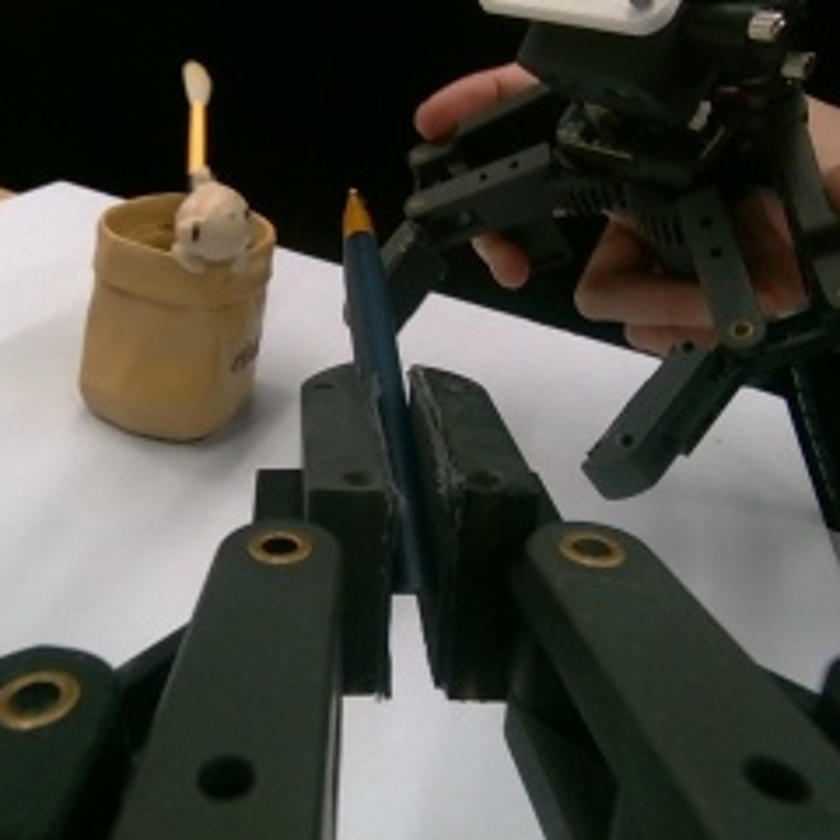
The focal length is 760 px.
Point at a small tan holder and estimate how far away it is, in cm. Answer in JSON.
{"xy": [173, 320], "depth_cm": 28.1}
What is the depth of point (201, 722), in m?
0.054
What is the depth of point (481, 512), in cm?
7.9
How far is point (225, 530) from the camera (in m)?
0.271
